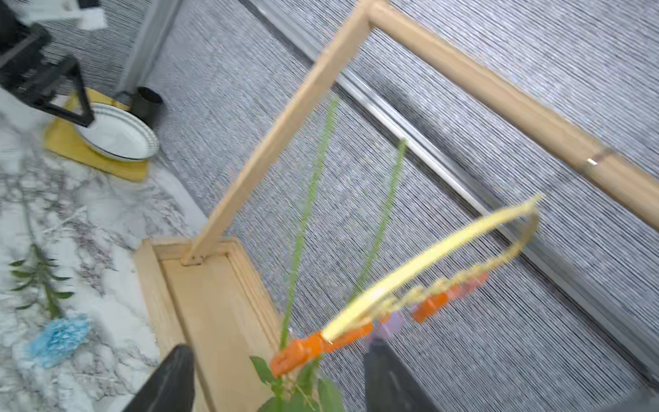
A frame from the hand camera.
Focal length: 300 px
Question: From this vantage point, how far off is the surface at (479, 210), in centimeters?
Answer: Estimated at 53.6 cm.

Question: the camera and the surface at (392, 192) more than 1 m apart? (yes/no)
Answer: no

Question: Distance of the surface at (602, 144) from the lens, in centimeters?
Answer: I'd estimate 29.6 cm.

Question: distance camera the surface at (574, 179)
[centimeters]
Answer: Somewhere near 50.9 cm.

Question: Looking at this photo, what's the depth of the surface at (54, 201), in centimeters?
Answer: Roughly 48.9 cm from the viewpoint.

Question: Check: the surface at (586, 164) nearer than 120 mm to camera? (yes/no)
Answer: no

